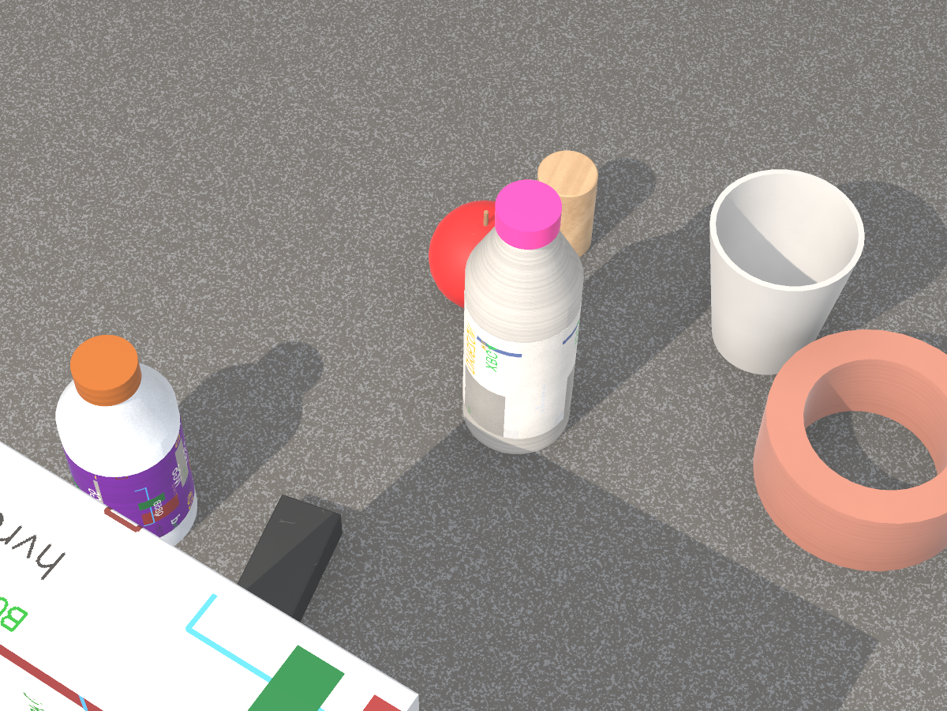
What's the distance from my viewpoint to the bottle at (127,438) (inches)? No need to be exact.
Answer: Close to 34 inches.
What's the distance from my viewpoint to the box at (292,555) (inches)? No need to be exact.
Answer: Close to 37 inches.
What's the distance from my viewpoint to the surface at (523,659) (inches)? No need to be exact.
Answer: Close to 36 inches.
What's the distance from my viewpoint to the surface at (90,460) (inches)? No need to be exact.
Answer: Close to 34 inches.
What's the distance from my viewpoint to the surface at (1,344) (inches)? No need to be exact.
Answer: Close to 40 inches.
